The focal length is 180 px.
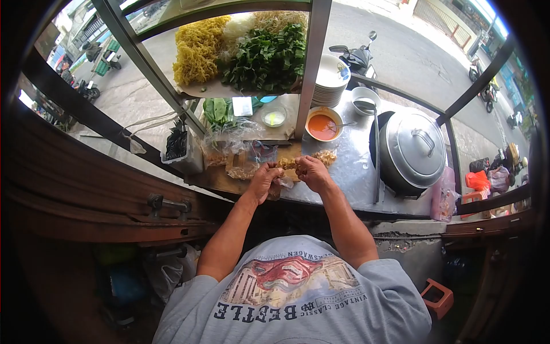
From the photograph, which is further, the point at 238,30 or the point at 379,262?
the point at 238,30

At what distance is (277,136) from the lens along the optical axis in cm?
66.4

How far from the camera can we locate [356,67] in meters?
1.132

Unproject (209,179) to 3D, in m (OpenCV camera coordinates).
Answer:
(-0.245, 0.047, 0.647)

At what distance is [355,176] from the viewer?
0.624 meters

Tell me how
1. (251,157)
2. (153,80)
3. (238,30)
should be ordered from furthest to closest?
(251,157)
(238,30)
(153,80)

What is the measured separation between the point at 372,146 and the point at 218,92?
1.943 feet

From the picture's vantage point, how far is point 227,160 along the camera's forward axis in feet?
2.158

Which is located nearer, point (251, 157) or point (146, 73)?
point (146, 73)

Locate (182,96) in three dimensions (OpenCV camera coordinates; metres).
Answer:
(-0.264, -0.206, 0.431)

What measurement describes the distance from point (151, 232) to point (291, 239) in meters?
0.365

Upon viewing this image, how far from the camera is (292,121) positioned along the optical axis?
2.182ft

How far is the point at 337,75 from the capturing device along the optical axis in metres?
0.576

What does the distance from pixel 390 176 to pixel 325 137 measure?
0.994 feet

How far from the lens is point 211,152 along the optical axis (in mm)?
669

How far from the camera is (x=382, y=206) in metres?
0.587

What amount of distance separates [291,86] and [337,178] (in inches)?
15.42

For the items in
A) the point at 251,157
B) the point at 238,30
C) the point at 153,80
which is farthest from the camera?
the point at 251,157

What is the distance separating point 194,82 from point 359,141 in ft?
2.127

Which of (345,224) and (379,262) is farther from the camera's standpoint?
(345,224)

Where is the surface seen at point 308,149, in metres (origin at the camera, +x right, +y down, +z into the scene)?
(0.140, -0.073, 0.687)

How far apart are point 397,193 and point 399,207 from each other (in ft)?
0.202

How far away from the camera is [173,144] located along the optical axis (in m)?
0.503
